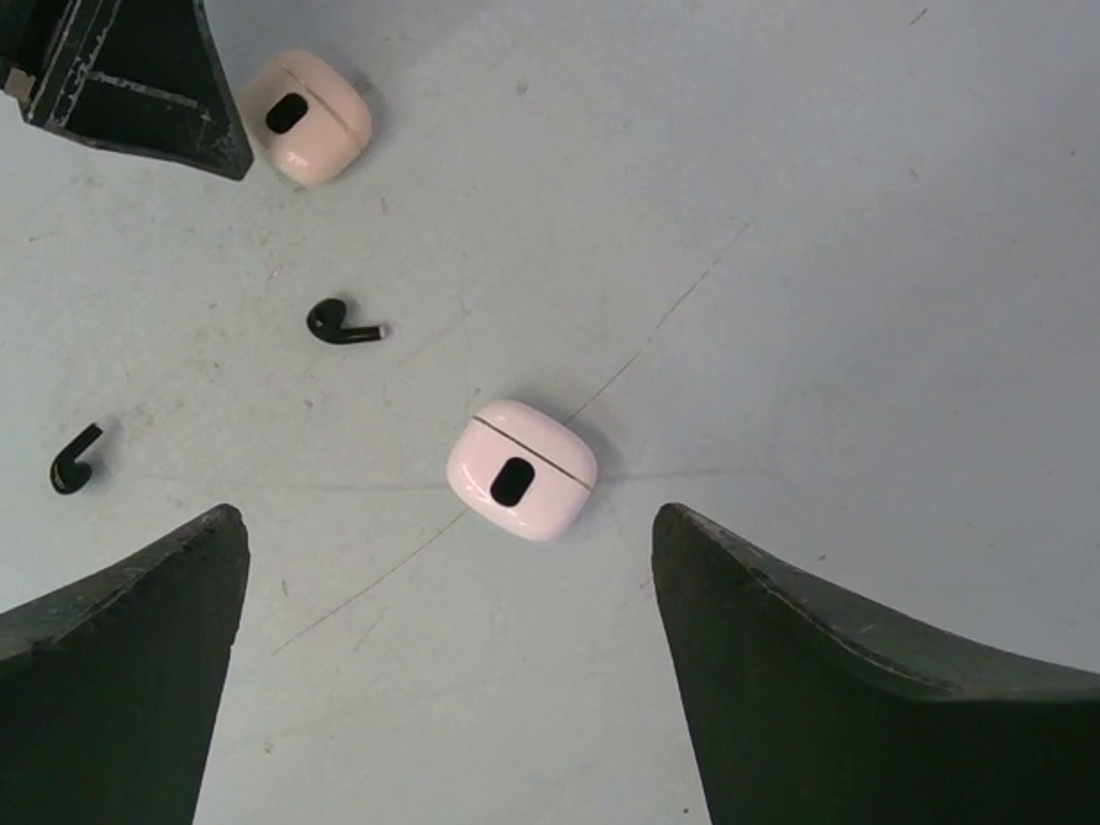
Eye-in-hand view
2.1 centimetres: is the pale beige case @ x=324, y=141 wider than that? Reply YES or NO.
YES
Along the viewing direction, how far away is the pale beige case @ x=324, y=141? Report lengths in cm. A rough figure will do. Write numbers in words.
thirty-one centimetres
